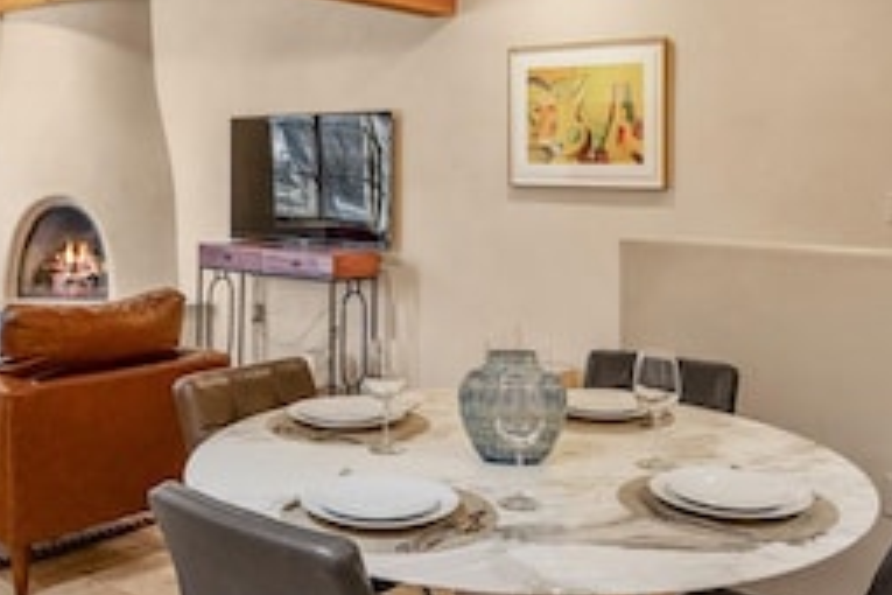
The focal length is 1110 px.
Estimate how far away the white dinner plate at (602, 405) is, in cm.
264.6
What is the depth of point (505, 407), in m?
2.232
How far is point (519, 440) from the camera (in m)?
2.193
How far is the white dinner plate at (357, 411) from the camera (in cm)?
254.5
